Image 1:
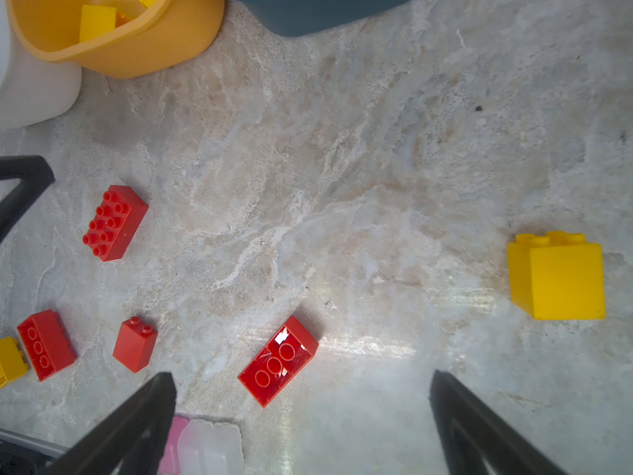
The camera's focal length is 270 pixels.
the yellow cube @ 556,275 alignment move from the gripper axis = right by 14.1 cm, then up by 0.1 cm
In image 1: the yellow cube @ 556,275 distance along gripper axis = 6.0 cm
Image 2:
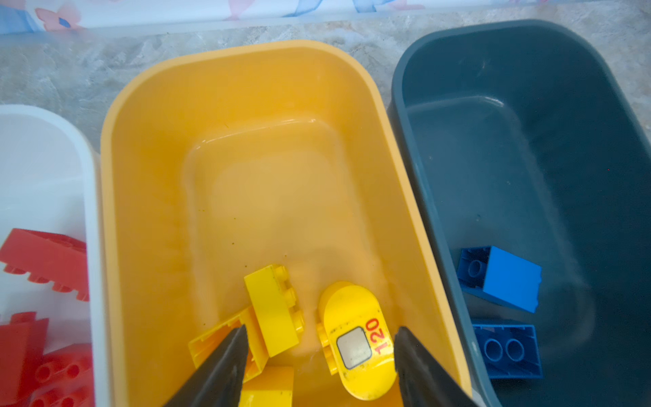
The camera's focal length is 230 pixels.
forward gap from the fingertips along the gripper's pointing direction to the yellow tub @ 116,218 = 4.4 cm
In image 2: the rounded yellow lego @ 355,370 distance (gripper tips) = 6.5 cm
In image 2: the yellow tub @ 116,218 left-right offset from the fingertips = left by 10.4 cm
